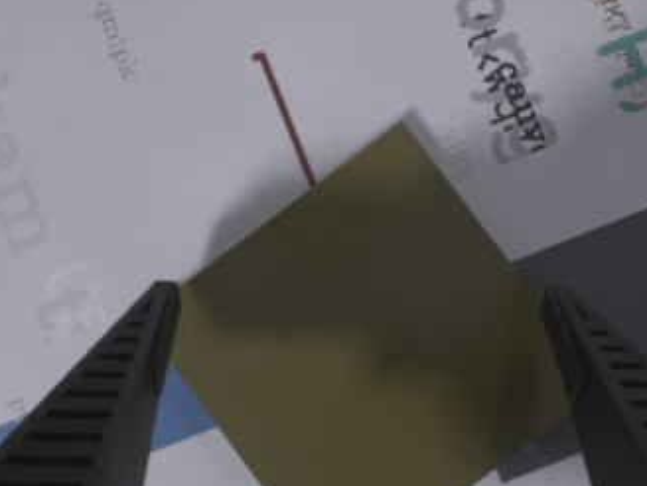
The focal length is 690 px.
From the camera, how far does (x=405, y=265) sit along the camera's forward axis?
0.14 metres

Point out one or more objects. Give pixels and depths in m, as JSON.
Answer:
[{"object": "tile", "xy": [369, 344], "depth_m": 0.137}]

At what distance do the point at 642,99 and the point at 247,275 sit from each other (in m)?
0.09

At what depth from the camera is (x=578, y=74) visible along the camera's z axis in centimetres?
13.9

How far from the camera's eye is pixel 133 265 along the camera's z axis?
14.0 cm

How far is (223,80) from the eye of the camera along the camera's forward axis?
138 millimetres

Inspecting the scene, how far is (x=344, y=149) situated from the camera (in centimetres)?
13.9

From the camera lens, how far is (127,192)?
13.9 centimetres

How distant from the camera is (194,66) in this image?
138 mm

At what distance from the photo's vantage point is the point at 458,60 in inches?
5.46

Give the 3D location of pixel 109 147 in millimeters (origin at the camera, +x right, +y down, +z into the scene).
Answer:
(-44, -19, 139)

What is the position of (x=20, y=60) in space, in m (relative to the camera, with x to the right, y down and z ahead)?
(-0.062, -0.037, 0.138)
